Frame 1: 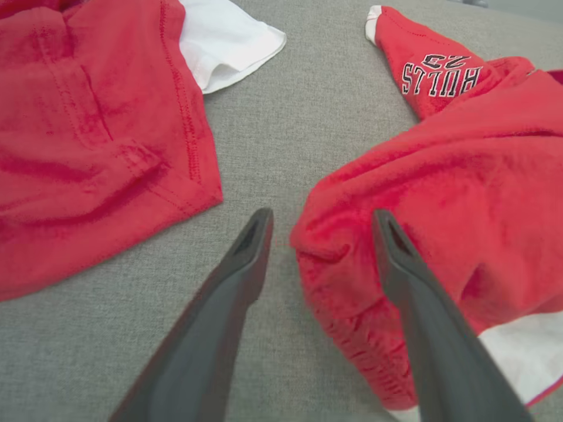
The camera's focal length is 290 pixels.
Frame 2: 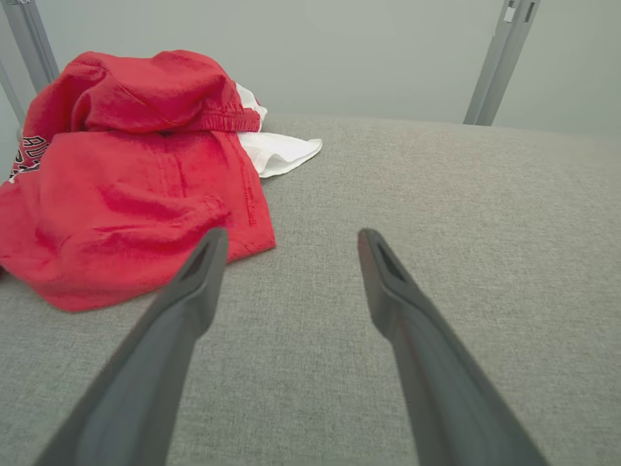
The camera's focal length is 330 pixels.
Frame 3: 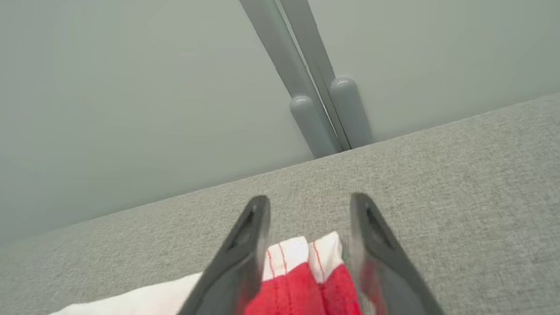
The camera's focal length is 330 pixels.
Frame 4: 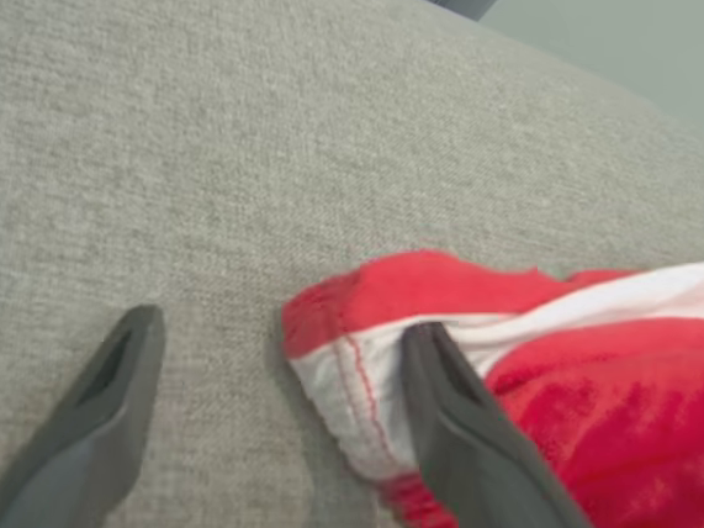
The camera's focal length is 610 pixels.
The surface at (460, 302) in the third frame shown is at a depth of 4.8 in.
